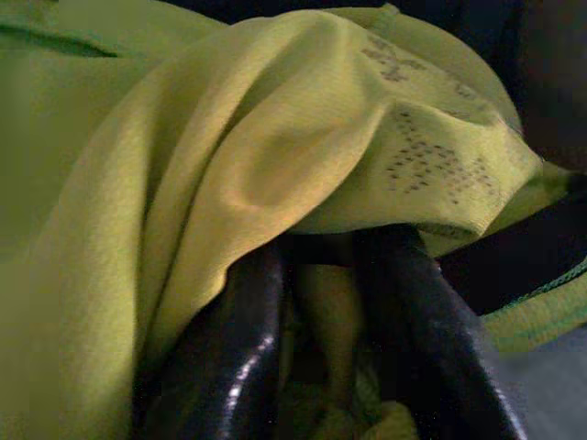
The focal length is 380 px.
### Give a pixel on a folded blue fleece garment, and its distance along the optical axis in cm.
I can't spot any folded blue fleece garment.

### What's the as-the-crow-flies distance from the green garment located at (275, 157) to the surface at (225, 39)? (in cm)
roughly 3.0 centimeters

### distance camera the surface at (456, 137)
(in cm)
roughly 7.6 centimeters

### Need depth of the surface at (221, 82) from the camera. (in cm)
roughly 7.1 centimeters

